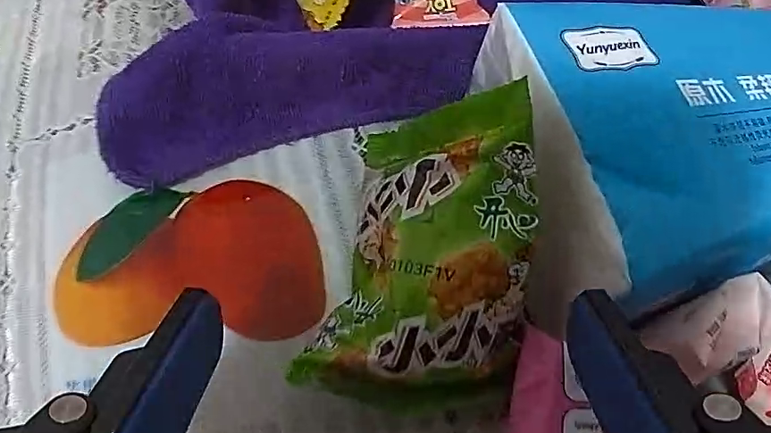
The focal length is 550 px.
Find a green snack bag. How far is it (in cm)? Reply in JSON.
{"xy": [451, 256], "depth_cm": 11.5}
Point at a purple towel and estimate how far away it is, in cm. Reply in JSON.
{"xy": [246, 87], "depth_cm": 15.3}
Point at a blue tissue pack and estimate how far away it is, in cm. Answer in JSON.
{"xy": [692, 158], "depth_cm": 12.2}
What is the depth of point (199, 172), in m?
0.16
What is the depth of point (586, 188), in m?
0.12
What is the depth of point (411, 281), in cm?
11.4
